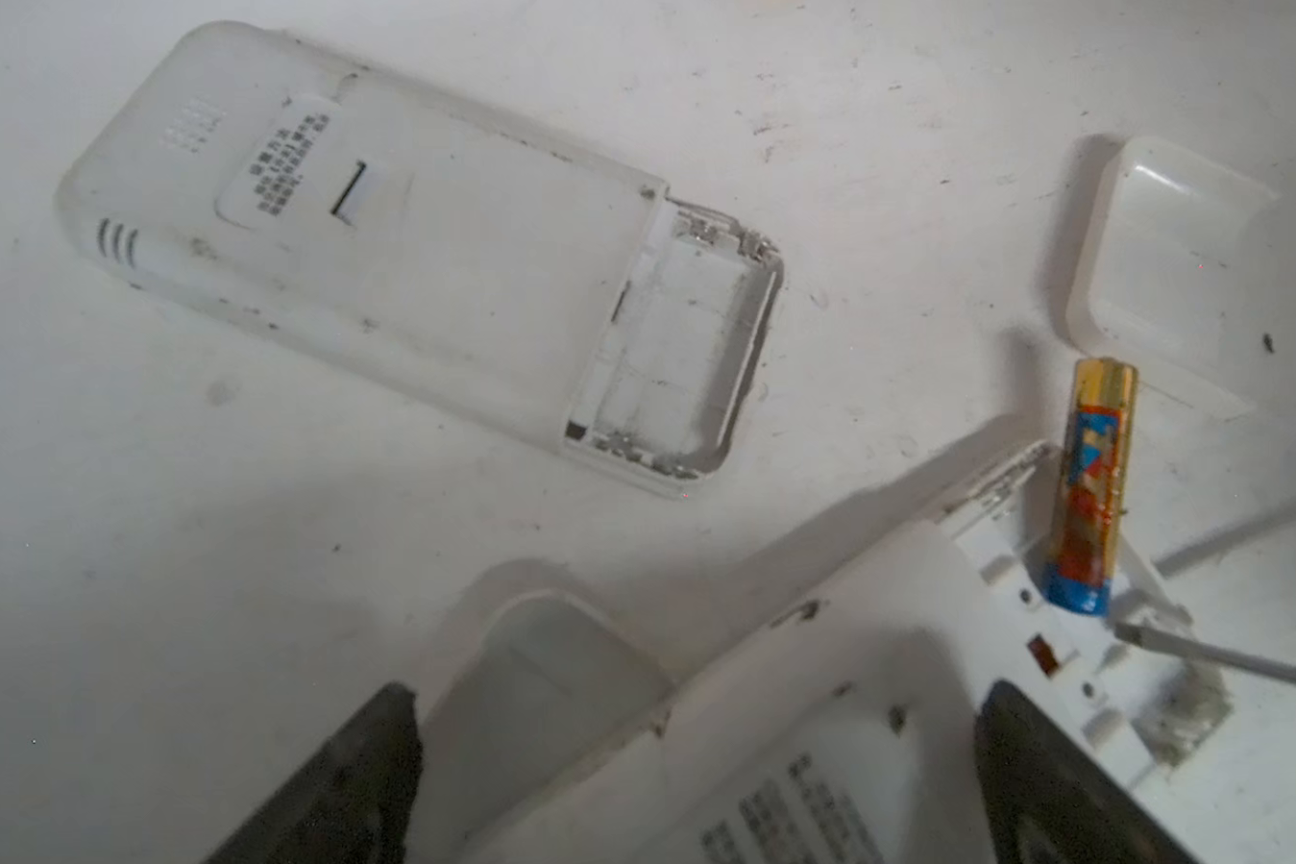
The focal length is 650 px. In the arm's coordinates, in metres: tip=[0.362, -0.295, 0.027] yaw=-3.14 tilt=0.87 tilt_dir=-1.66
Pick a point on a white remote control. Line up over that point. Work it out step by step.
White remote control: at (821, 679)
Where the gripper would land: (683, 713)
Gap right in the image ≈ 0.021 m
Gap up in the image ≈ 0.004 m
Image right, in the arm's axes = (cos(yaw), sin(yaw)) = (cos(-3.14), sin(-3.14)) = (-1.000, -0.002)
Image up, in the arm's axes = (-sin(yaw), cos(yaw)) = (0.002, -1.000)
Move = gap right · image right + gap up · image up = 0.021 · (-1.000, -0.002) + 0.004 · (0.002, -1.000) = (-0.021, -0.004) m
Goal = tip + move = (0.362, -0.295) + (-0.021, -0.004) = (0.341, -0.299) m
Distance to move = √((-0.021)² + (-0.004)²) = 0.021 m
Already lined up (within 0.02 m)? 0.021 ≥ 0.02, so no
